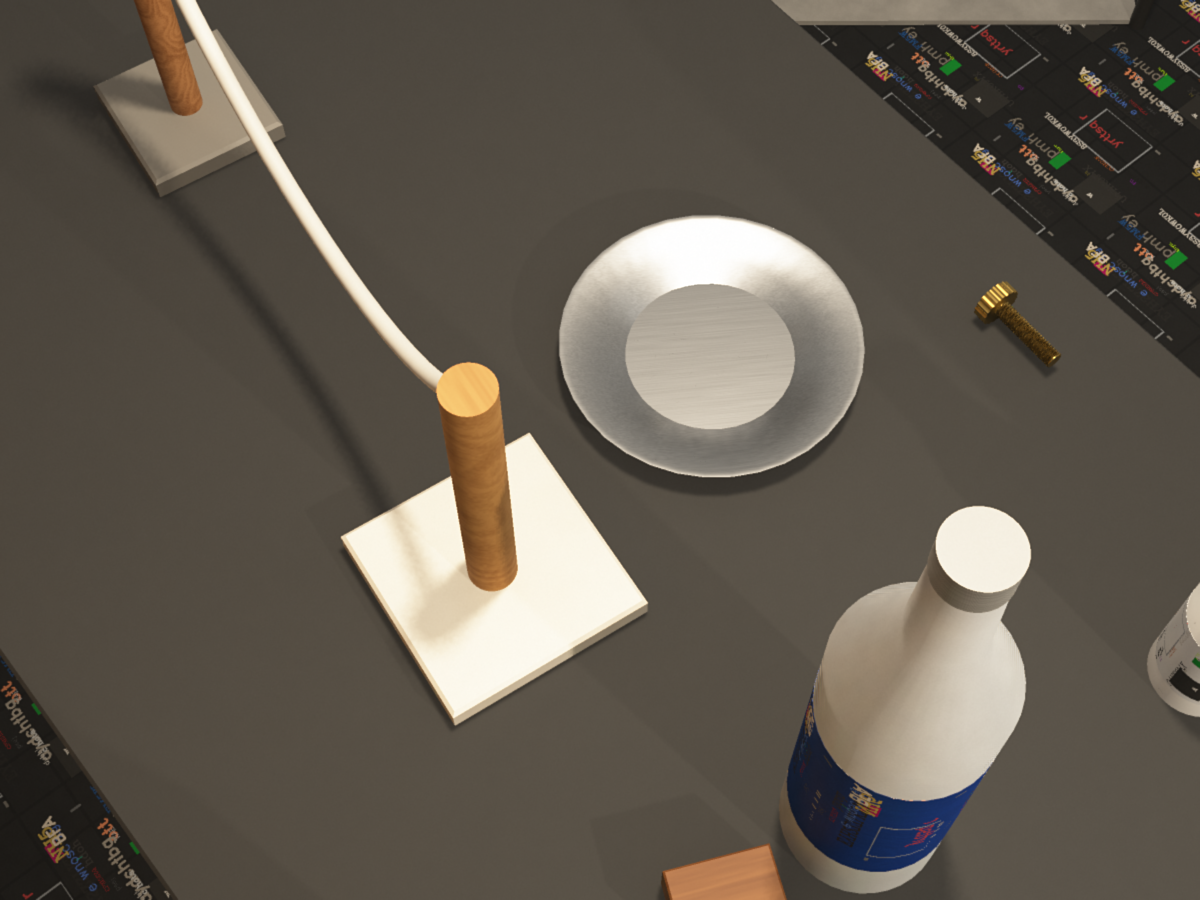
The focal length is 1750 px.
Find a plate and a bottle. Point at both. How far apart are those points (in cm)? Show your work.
Plate: pixel (711, 346), depth ≈ 93.6 cm
Bottle: pixel (908, 710), depth ≈ 62.3 cm
Gap across the image ≈ 15.7 cm
Depth gap = 93.6 − 62.3 = 31.3 cm
Distance = √(gap across the image² + depth gap²) = √(15.7² + 31.3²) = 35.0 cm
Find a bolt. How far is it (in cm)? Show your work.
Location: (1014, 321)
Edge pixels: (986, 293), (1055, 362)
Size in the image = √((1055 − 986)² + (362 − 293)²) = 98 px
Physical size ≈ 5.2 cm
Distance from the camera = focal length × physical size / size in the image = 1750 × 5.2 / 98 = 92.9 cm
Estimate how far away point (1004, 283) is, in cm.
93.2
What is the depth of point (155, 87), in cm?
100.4
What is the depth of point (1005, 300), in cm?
93.2
